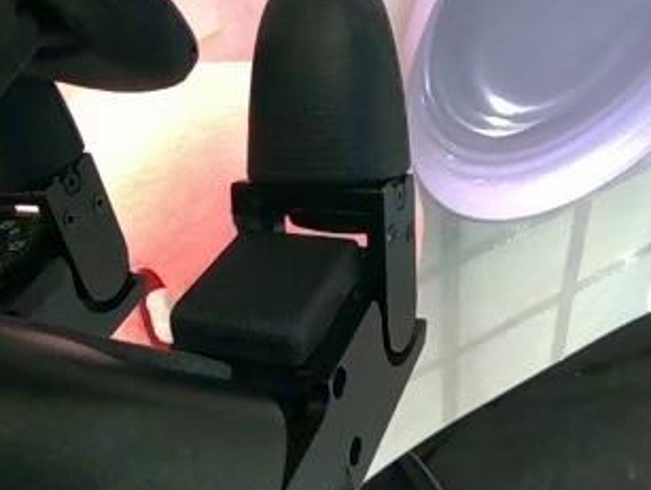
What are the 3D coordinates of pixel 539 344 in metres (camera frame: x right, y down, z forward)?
(0.142, 0.066, 0.561)

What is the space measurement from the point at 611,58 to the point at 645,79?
24 mm

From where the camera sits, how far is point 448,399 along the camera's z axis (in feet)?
1.808

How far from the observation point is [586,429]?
2.935 ft

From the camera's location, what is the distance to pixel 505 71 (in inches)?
14.01

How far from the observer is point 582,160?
0.397 meters

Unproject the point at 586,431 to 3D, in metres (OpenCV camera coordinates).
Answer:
(0.274, 0.196, 0.893)

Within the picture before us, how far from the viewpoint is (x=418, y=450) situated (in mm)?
862

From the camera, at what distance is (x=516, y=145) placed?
379 millimetres

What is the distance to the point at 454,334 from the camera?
49.2 centimetres

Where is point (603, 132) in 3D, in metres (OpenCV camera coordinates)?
(0.132, -0.054, 0.399)

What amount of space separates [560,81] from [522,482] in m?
0.577

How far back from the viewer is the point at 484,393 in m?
0.569

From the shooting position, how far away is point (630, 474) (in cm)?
87.3
